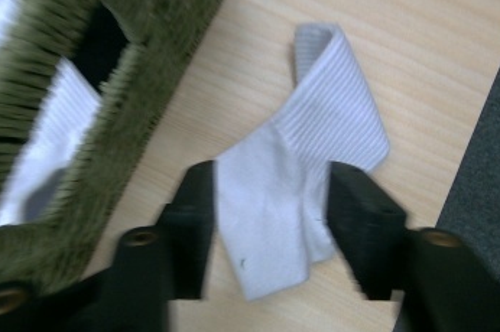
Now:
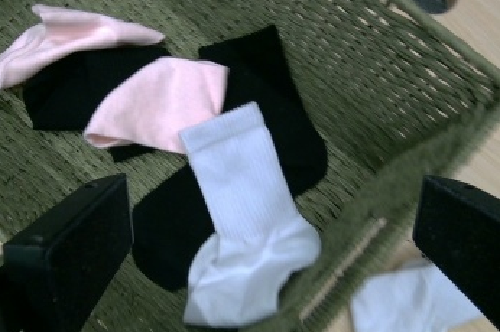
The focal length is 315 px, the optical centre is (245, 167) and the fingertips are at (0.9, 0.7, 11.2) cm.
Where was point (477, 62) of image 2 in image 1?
out of view
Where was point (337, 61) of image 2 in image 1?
out of view
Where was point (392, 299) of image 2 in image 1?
[251, 175]
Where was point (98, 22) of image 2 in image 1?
out of view
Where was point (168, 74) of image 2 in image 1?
out of view
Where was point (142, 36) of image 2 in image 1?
out of view
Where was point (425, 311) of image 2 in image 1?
[293, 175]
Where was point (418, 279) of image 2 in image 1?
[273, 135]
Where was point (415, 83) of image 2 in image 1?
out of view
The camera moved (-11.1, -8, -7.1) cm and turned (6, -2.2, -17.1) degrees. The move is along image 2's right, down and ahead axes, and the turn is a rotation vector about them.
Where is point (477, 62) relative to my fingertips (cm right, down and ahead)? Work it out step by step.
In image 1: out of view, so can't triangulate
Depth ~ 16.6 cm
Right of the camera ~ 12.4 cm
Down from the camera ~ -5.6 cm
Offset = (right, down, depth) - fingertips = (12.4, -5.6, 16.6) - (0.9, 0.7, 11.2) = (11.5, -6.3, 5.4) cm
Is that point where the fingertips would close? no
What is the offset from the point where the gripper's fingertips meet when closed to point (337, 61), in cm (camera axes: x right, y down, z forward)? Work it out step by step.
In image 1: out of view, so can't triangulate
Depth ~ 25.1 cm
Right of the camera = (x - centre x) * depth / focal length = (337 - 245) * 25.1 / 315 = 7.3 cm
Down from the camera = (y - centre y) * depth / focal length = (61 - 167) * 25.1 / 315 = -8.4 cm
Offset = (right, down, depth) - fingertips = (7.3, -8.4, 25.1) - (0.9, 0.7, 11.2) = (6.4, -9.1, 13.9) cm
Is that point where the fingertips would close? no
